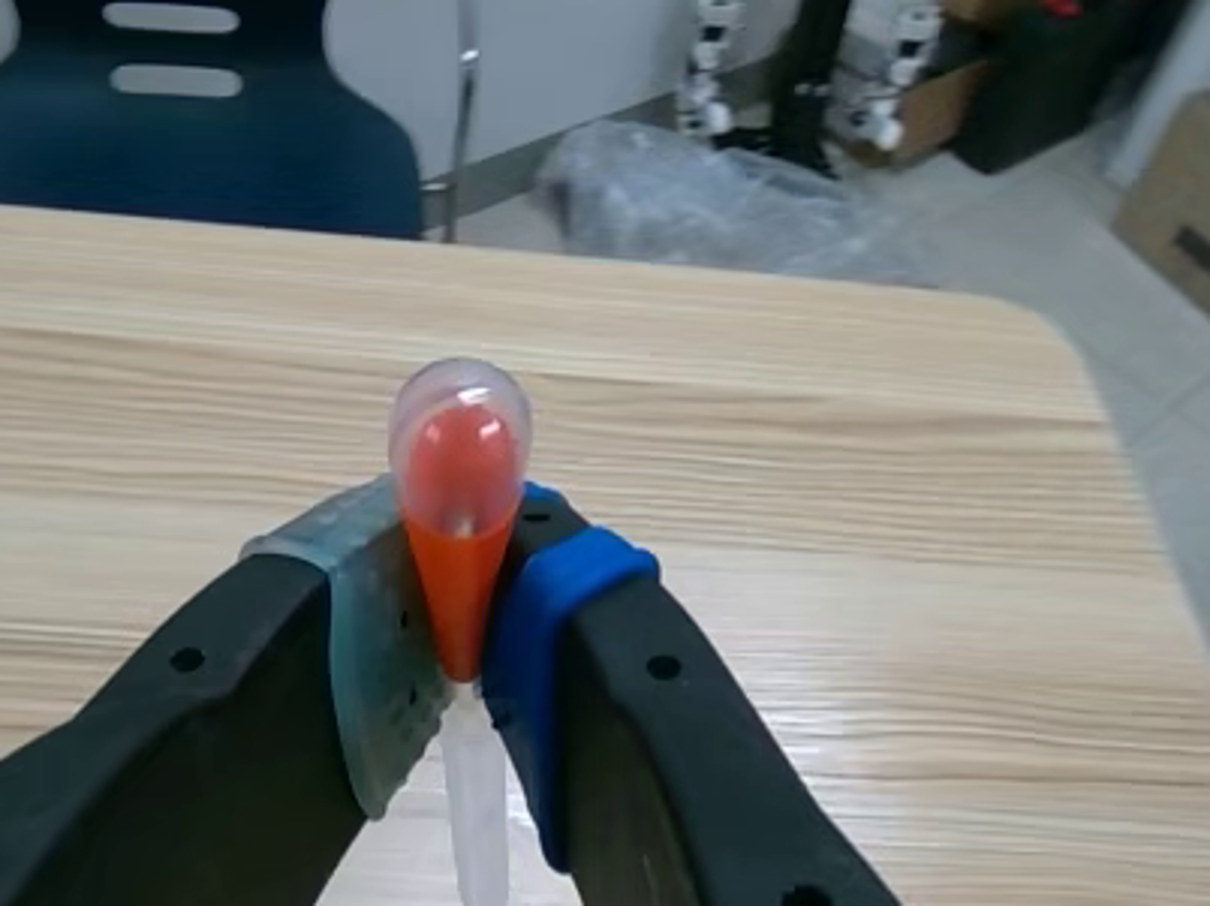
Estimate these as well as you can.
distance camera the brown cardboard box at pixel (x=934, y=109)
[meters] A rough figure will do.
The camera is 1.92 m from the brown cardboard box at pixel (x=934, y=109).
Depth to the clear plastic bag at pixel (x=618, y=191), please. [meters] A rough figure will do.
Depth: 1.63 m.
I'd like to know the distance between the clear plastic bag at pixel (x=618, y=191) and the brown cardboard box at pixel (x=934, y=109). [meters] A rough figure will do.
About 0.64 m apart.
